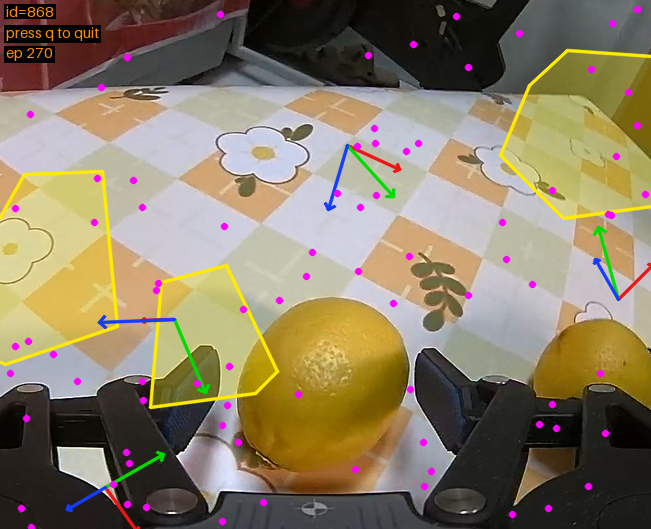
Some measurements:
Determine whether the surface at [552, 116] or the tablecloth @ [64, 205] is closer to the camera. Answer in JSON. {"estimate": "tablecloth @ [64, 205]"}
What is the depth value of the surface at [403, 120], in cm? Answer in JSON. {"estimate_cm": 35.7}
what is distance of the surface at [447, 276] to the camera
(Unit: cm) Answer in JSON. {"estimate_cm": 25.8}
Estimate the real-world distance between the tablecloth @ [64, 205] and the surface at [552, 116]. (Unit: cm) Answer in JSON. {"estimate_cm": 43.9}
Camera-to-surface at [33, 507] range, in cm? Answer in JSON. {"estimate_cm": 5.4}
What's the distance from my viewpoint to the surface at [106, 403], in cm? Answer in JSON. {"estimate_cm": 9.1}
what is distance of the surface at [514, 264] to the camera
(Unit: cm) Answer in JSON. {"estimate_cm": 27.6}
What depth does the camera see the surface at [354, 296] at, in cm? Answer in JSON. {"estimate_cm": 23.5}
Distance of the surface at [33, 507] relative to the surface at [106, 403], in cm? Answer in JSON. {"estimate_cm": 3.8}
